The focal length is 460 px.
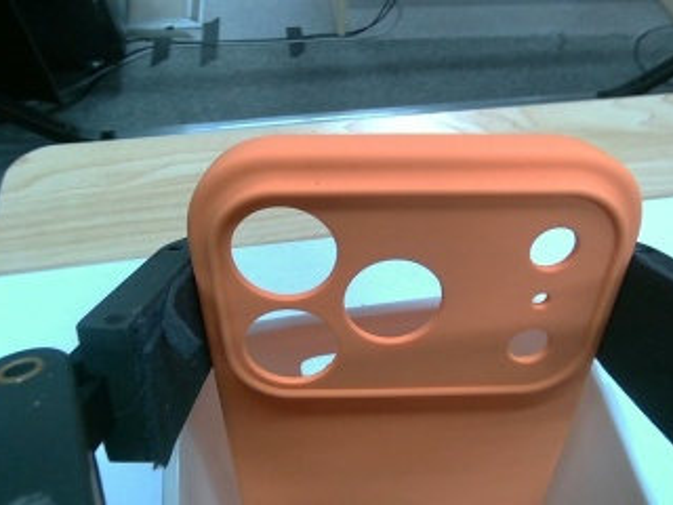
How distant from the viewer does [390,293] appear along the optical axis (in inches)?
8.88

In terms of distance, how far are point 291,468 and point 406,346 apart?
0.037 meters

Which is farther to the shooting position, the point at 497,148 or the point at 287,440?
the point at 287,440

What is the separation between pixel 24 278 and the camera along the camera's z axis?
22.0 centimetres

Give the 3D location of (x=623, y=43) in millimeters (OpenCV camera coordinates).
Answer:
(914, -666, 1407)

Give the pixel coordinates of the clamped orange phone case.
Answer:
(413,306)

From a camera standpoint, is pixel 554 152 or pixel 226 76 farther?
pixel 226 76

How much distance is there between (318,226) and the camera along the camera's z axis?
257mm

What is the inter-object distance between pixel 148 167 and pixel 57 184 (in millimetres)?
50

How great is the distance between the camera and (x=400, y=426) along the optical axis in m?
0.087

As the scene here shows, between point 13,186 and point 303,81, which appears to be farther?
point 303,81

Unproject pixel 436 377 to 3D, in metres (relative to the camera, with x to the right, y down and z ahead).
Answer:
(0.018, 0.023, 0.081)

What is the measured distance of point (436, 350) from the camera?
7.8cm

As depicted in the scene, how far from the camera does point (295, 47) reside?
1356 mm

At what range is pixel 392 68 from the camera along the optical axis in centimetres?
132.1

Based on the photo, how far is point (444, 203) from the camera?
0.065 meters

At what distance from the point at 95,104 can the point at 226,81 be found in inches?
13.37

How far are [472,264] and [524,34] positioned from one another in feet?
5.322
